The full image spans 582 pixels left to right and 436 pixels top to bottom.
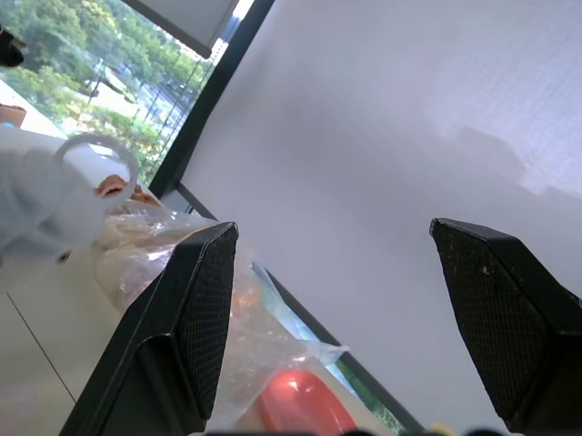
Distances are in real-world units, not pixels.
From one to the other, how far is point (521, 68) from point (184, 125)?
27.04 inches

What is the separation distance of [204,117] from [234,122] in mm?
81

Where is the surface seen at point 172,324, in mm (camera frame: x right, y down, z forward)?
(-19, 18, 61)

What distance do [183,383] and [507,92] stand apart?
2.142 ft

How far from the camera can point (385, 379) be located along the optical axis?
0.68 m

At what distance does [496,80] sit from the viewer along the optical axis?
56.5 centimetres

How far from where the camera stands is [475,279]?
0.08m

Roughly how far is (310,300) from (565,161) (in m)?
0.51

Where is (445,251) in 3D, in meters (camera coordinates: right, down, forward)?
(0.042, 0.009, 0.095)

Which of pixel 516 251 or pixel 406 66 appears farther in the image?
pixel 406 66

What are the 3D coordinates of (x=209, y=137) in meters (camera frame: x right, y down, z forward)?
(-0.185, -0.194, 0.873)

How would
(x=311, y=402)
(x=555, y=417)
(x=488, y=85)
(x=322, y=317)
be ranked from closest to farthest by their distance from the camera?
(x=555, y=417), (x=311, y=402), (x=488, y=85), (x=322, y=317)

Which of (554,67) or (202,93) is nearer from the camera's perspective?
(554,67)

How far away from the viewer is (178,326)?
6.1 centimetres

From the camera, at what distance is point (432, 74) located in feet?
2.02

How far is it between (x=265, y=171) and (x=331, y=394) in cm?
48.4

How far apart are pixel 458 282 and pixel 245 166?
2.535ft

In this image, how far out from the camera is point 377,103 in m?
0.67

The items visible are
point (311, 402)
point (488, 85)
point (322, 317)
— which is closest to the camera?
point (311, 402)

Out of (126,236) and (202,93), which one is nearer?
(126,236)

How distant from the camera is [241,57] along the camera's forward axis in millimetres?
831

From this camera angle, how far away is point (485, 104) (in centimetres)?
57.4

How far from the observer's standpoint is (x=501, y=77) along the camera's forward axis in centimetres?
56.1
